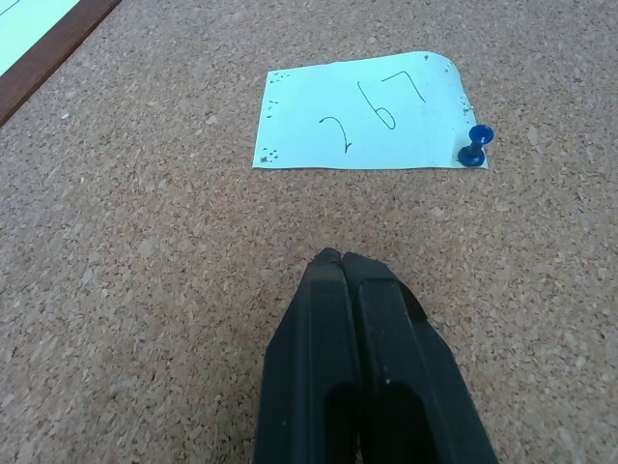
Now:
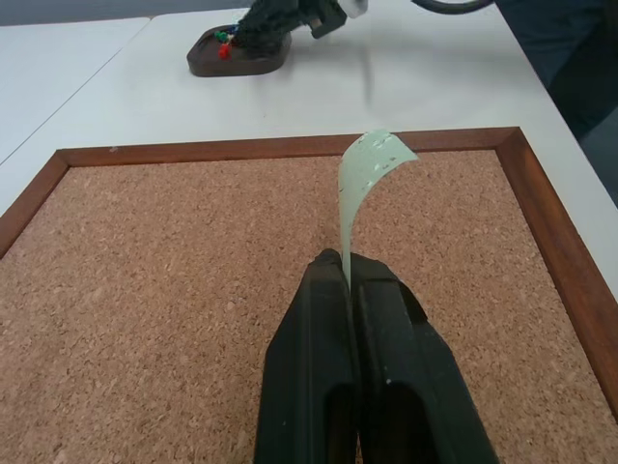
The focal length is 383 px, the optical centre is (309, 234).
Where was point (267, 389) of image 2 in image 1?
on the gripper
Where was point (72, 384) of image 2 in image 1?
[220, 74]
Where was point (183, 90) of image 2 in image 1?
out of view
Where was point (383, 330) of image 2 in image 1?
on the gripper
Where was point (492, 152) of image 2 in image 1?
out of view
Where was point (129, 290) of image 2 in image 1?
[270, 16]
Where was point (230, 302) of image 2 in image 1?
[373, 36]
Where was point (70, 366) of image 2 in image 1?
[216, 62]
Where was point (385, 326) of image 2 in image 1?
on the gripper
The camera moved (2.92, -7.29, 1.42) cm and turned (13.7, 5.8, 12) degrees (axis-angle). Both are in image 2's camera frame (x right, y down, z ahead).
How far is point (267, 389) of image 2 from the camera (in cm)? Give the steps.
Match in image 1: it moves with the camera, so can't triangulate
Estimated depth ≈ 6.0 cm
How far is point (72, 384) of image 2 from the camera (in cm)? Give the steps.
Match in image 1: (220, 74)
Lens distortion: small
Without the rotation = (220, 74) rotated by (-13.7, -5.8, -12) degrees = (164, 194)
Parallax in y = 194 − 384 = -190 px
Pixels from centre = 194 − 234 = -40 px
Depth = (focal length × move down − pixels from centre × move ahead) ÷ parallax = (383 × (-7.29) − (-40) × 1.42) ÷ (-190) = (-2792.07 − (-56.8)) ÷ (-190) = -2735.27 ÷ (-190) = 14.4 cm
